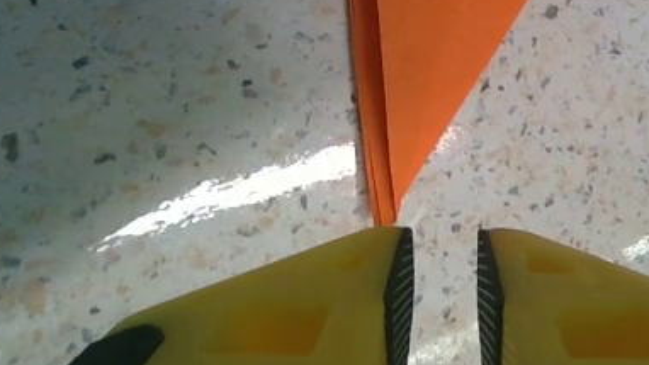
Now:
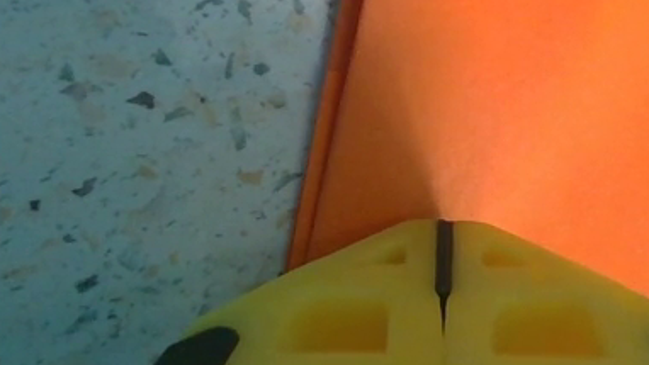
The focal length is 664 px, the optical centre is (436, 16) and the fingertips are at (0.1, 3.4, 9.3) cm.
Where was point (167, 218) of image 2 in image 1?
[136, 13]
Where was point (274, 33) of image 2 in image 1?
out of view
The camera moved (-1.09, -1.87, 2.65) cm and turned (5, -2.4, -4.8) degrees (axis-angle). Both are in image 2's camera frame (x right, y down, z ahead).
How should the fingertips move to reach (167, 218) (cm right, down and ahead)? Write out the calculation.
Match in image 1: (136, 13)
Lens distortion: small
Without the rotation = (136, 13) rotated by (-5, 2.4, 4.8) degrees = (167, 47)
Parallax in y = 47 - 218 = -171 px
Pixels from centre = 47 - 16 = 31 px
Depth = (focal length * move down - pixels from centre * move ahead) / parallax = (664 * (-1.87) - 31 * 2.65) / (-171) = (-1241.68 - 82.15) / (-171) = -1323.83 / (-171) = 7.7 cm
Right of the camera = (x - centre x) * depth / focal length = (167 - 436) * 7.7 / 664 = -3.1 cm
Down from the camera = (y - centre y) * depth / focal length = (218 - 16) * 7.7 / 664 = 2.3 cm
Offset = (right, down, depth) - fingertips = (-3.1, 2.3, 7.7) - (0.1, 3.4, 9.3) = (-3.2, -1.1, -1.6) cm
Between the fingers? maybe
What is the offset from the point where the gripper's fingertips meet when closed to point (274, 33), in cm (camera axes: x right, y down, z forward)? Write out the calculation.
Match in image 1: out of view, so can't triangulate
Estimated depth ~ 8.0 cm
Right of the camera = (x - centre x) * depth / focal length = (274 - 436) * 8.0 / 664 = -2.0 cm
Down from the camera = (y - centre y) * depth / focal length = (33 - 16) * 8.0 / 664 = 0.2 cm
Offset = (right, down, depth) - fingertips = (-2.0, 0.2, 8.0) - (0.1, 3.4, 9.3) = (-2.1, -3.2, -1.3) cm
Between the fingers? no
